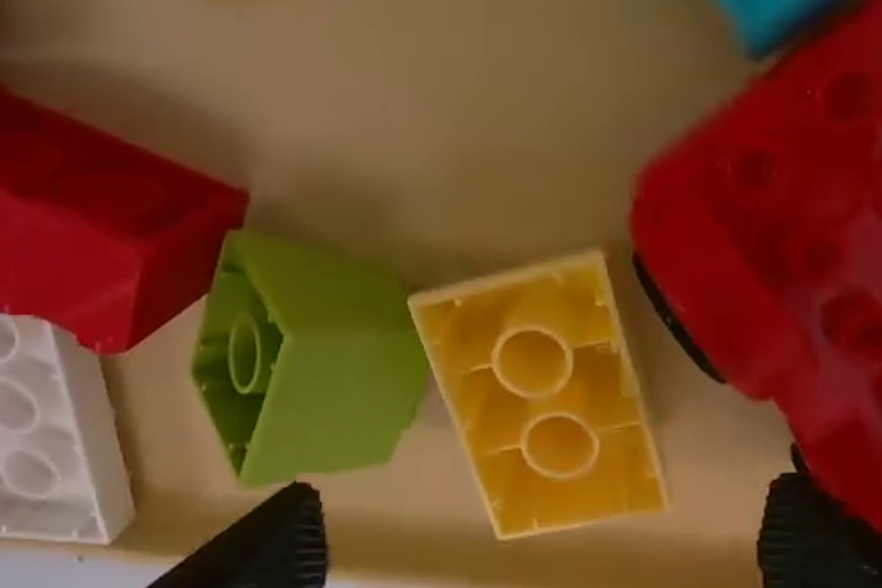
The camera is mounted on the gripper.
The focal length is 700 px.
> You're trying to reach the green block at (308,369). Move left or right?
left
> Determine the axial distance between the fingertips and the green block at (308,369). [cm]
2.3
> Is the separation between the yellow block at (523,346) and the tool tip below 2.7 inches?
yes
